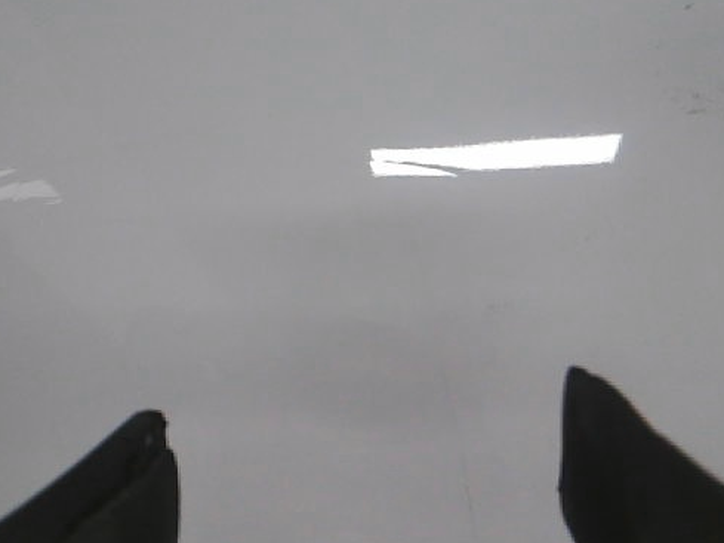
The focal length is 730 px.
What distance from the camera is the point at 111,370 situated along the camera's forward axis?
1.268 ft

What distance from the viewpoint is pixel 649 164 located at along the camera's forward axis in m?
0.350

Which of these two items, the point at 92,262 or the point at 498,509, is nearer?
the point at 498,509

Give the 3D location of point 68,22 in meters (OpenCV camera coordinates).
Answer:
(-0.150, -0.128, 0.374)

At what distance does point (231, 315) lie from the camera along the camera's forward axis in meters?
0.373

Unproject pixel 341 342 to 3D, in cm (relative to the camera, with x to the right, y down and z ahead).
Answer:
(-1.0, 3.5, 36.4)

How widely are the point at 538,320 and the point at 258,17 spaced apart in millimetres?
206

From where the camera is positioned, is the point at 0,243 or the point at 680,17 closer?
the point at 680,17

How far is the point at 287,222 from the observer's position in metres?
0.368

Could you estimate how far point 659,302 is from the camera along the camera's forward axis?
0.347 meters

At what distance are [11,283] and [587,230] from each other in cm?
29.8

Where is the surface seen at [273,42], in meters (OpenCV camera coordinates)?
(-0.045, -0.116, 0.368)

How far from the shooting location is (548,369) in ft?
1.154

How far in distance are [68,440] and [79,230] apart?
0.370ft

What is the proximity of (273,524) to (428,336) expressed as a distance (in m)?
0.123

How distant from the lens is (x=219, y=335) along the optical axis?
1.231ft

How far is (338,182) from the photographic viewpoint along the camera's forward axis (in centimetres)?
36.5

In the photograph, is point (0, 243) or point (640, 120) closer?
point (640, 120)

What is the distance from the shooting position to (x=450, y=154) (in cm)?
35.9

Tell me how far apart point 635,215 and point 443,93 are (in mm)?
110

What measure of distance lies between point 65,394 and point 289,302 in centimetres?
13.3
